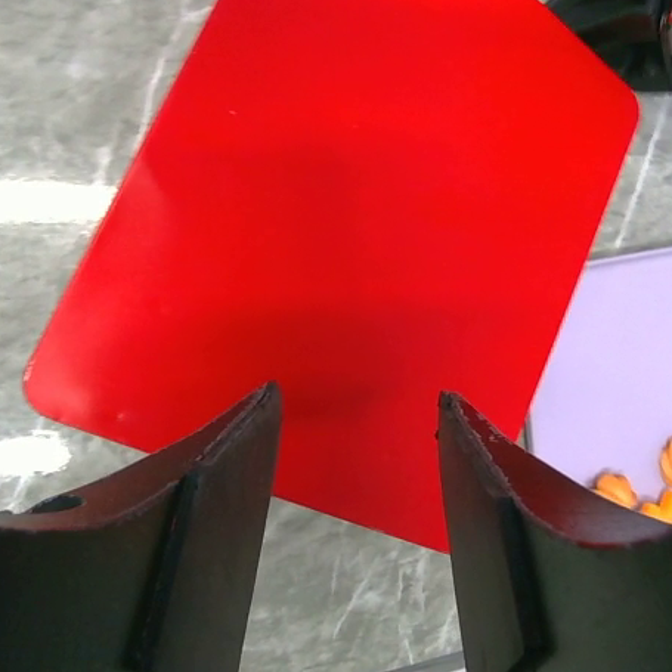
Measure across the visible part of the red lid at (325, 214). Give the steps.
Real size ≈ 19.5 cm
Opposite edges: (141, 143), (566, 307)
Apparent size = √((566 - 141)² + (307 - 143)²) = 456 px
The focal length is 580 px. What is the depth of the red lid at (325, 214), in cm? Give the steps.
Distance from the camera = focal length · real size / apparent size = 580 · 19.5 / 456 = 24.8 cm
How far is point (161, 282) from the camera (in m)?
0.21
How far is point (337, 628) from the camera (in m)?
0.33
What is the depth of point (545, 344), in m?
0.27
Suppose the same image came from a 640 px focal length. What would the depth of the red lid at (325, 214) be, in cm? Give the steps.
Distance from the camera = focal length · real size / apparent size = 640 · 19.5 / 456 = 27.4 cm
